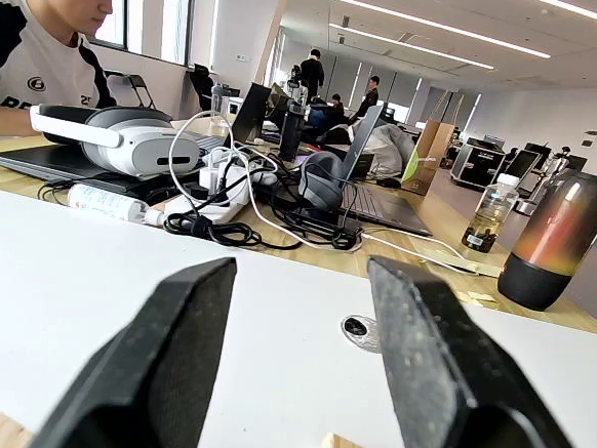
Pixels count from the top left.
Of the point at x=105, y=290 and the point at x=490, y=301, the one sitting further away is the point at x=490, y=301.
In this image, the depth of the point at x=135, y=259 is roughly 36.4 centimetres.
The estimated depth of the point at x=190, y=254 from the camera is 40.0 centimetres.
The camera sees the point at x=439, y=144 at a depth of 116.4 centimetres.
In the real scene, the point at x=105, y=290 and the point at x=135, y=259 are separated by 6.4 centimetres, point to point.
